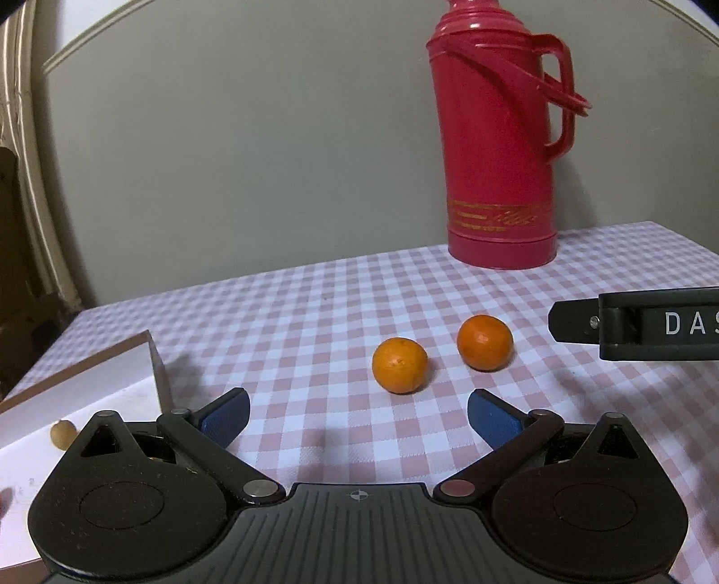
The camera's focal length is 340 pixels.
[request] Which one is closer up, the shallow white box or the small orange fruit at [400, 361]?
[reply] the small orange fruit
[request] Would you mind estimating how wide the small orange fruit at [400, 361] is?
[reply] approx. 37 mm
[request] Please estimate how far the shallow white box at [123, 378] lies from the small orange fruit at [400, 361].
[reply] approx. 259 mm
